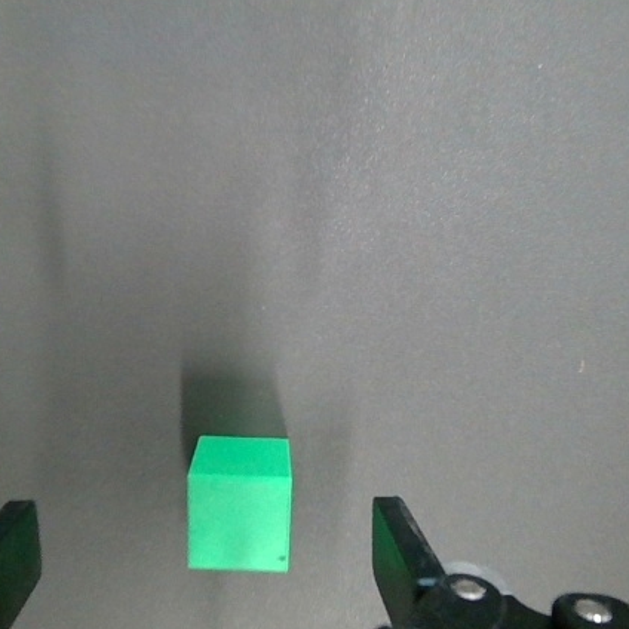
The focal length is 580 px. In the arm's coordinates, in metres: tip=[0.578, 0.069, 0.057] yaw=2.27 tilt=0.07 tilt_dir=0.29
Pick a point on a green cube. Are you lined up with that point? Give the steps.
Green cube: at (239, 505)
Where the gripper would land: (215, 490)
Gap right in the picture ≈ 0.008 m
Gap up in the picture ≈ -0.006 m
Picture right, in the arm's axes = (cos(yaw), sin(yaw)) = (cos(2.27), sin(2.27)) = (-0.644, 0.765)
Picture up, in the arm's axes = (-sin(yaw), cos(yaw)) = (-0.765, -0.644)
Move = gap right * picture right + gap up * picture up = 0.008 * (-0.644, 0.765) + (-0.006) * (-0.765, -0.644) = (-0.001, 0.010) m
Goal = tip + move = (0.578, 0.069) + (-0.001, 0.010) = (0.577, 0.079) m
Distance to move = sqrt((-0.001)^2 + 0.010^2) = 0.010 m
Lined up (within 0.02 m)? 0.010 < 0.02, so yes
